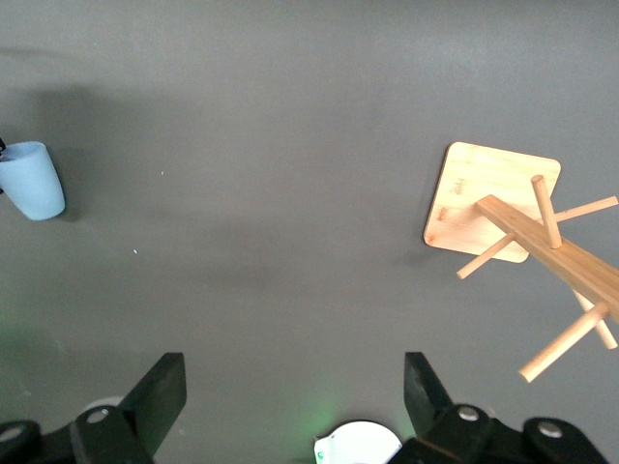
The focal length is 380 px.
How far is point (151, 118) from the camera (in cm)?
57.1
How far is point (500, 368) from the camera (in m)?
0.641
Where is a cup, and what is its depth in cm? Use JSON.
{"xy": [30, 181], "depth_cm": 57.9}
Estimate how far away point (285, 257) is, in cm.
61.8
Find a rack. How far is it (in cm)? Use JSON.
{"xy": [527, 223], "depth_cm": 41.4}
